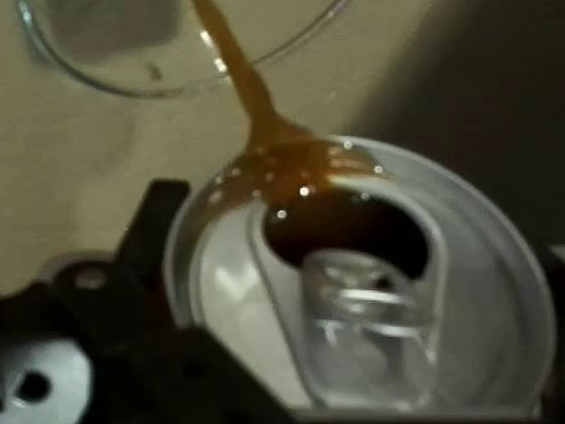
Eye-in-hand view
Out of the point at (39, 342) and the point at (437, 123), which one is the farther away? the point at (437, 123)
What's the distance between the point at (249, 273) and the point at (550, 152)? approx. 20.4 inches
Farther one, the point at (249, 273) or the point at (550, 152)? the point at (550, 152)
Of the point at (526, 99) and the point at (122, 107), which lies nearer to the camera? the point at (122, 107)
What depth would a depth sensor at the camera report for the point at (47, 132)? approx. 15.7 inches
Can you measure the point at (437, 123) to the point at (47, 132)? approx. 10.2 inches
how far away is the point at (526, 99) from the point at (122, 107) approx. 11.2 inches
